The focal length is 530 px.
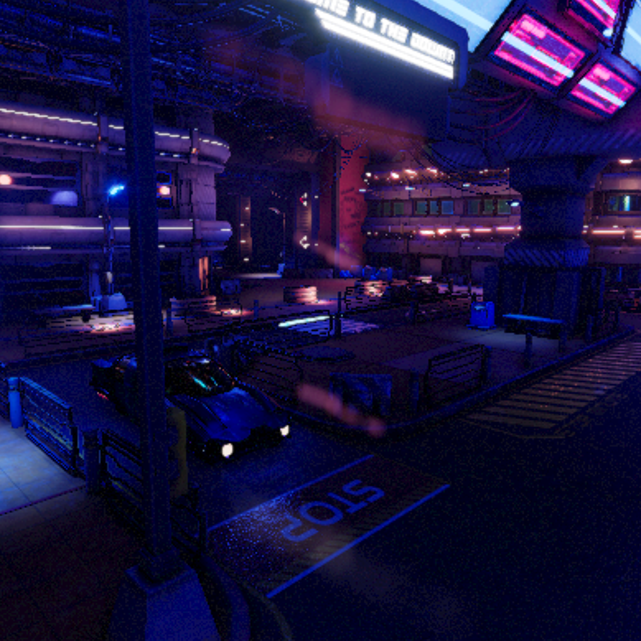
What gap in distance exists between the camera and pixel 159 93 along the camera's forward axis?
24190mm

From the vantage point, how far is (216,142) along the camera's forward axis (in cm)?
2945

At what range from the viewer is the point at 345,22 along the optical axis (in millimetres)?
6138

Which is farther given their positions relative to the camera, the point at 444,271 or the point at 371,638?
the point at 444,271

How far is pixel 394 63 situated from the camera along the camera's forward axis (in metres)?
6.81

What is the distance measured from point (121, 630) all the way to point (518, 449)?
27.3 feet

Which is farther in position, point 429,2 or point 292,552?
point 429,2

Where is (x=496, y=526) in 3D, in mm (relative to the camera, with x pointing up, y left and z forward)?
(-3168, -2723, 8049)

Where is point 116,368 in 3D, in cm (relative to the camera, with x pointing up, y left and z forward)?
(-105, 447, 1169)

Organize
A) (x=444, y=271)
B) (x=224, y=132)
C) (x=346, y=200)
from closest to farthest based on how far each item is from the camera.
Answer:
(x=224, y=132)
(x=444, y=271)
(x=346, y=200)

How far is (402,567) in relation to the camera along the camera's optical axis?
707cm

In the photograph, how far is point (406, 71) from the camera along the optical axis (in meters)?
6.93

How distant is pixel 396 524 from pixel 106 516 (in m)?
4.38

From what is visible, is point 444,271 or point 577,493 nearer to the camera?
point 577,493

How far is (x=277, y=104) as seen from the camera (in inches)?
1361

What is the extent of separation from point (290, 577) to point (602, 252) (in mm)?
34632

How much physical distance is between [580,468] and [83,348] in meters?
16.1

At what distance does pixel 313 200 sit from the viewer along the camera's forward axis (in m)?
46.9

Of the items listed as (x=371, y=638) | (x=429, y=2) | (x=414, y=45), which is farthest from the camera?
(x=429, y=2)

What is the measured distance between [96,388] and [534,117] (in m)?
19.3

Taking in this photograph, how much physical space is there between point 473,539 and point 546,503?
1843 mm

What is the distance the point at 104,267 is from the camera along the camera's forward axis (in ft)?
86.5

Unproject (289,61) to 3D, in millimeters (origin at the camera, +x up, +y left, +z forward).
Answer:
(13192, 1556, 26918)
